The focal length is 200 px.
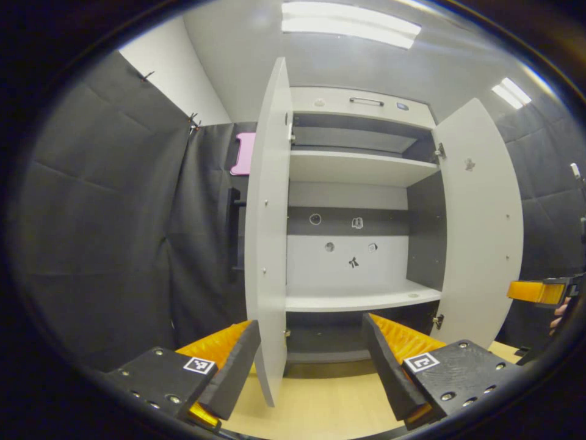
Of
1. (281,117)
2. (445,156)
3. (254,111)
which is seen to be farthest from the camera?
(254,111)

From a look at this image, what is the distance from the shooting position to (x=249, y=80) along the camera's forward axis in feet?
5.54

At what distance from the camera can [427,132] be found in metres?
0.49

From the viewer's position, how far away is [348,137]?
2.158 ft

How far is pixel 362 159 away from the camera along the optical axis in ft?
1.62

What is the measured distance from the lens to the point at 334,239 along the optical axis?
0.71 metres

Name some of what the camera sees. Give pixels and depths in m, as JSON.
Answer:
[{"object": "cabinet", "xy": [358, 201], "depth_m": 0.722}]

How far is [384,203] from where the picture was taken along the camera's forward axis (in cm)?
72.1

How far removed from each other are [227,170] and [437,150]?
37.86 inches

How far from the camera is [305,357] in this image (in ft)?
1.68

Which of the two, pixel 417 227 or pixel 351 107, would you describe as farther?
pixel 417 227

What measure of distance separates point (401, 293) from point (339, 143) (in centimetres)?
68.1

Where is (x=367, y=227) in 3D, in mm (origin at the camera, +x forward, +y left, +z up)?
(712, -287, -30)

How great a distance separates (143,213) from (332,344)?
98.4cm

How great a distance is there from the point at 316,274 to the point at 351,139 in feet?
1.98

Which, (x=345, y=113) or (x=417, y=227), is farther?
(x=417, y=227)

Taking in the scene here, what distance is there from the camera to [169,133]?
84.5 cm

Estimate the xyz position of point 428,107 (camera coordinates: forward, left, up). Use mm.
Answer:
(463, -477, 469)
